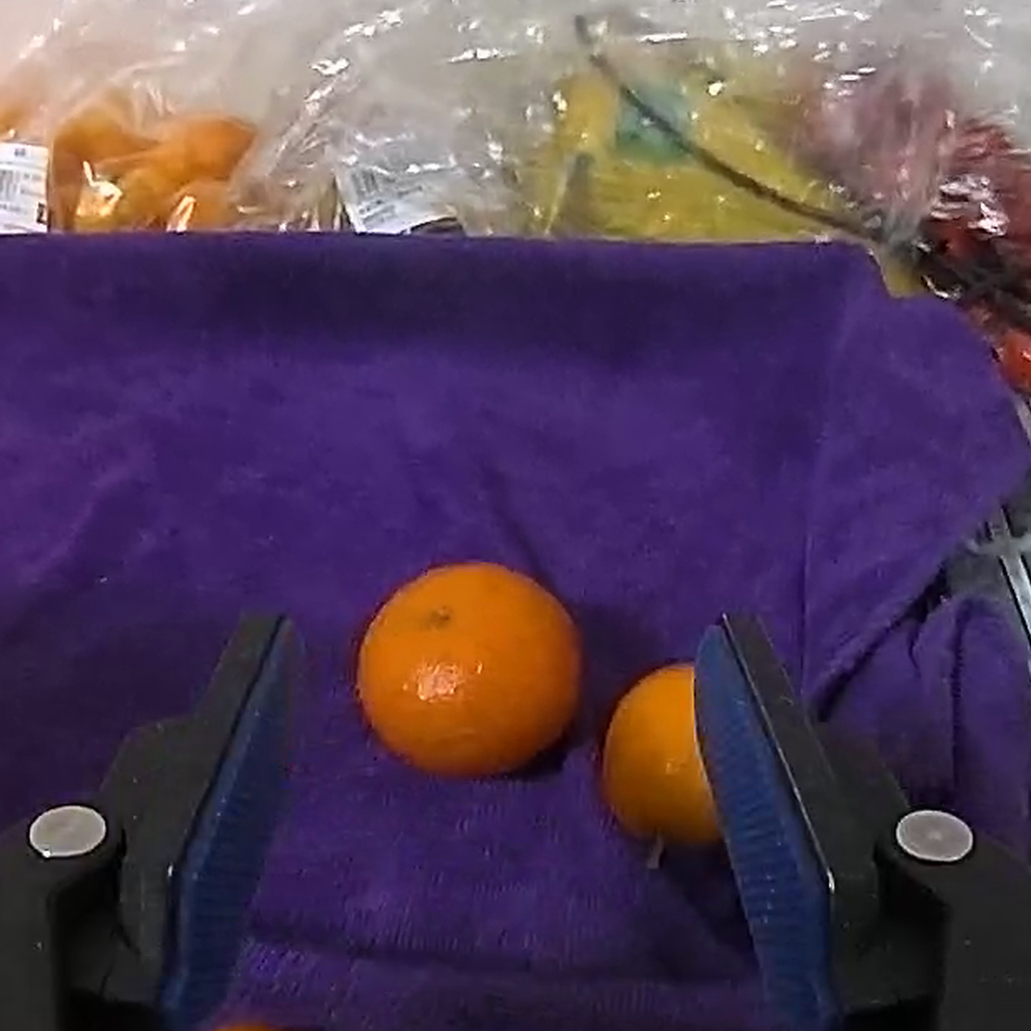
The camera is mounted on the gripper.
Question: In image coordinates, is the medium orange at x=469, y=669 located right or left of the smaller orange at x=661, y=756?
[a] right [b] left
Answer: [b]

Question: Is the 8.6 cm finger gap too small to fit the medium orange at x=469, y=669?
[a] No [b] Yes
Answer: [a]

